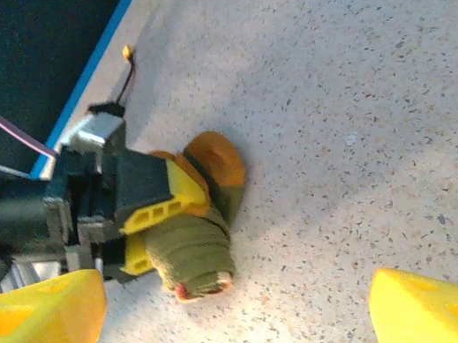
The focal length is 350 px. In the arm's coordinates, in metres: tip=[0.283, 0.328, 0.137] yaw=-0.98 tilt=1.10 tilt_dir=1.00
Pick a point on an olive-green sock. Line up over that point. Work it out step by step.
Olive-green sock: pixel (196, 253)
Where the gripper would land: (383, 314)
Gap right in the picture ≈ -0.096 m
Gap up in the picture ≈ 0.039 m
Picture right, in the arm's axes = (cos(yaw), sin(yaw)) = (cos(-0.98), sin(-0.98)) = (0.557, -0.830)
Picture up, in the arm's axes = (-sin(yaw), cos(yaw)) = (0.830, 0.557)
Move = gap right * picture right + gap up * picture up = -0.096 * (0.557, -0.830) + 0.039 * (0.830, 0.557) = (-0.021, 0.101) m
New position = tip + move = (0.283, 0.328) + (-0.021, 0.101) = (0.262, 0.429) m
Length of the move = sqrt((-0.021)^2 + 0.101^2) = 0.103 m
Lined up before moving (within 0.02 m)? 0.103 >= 0.02, so no
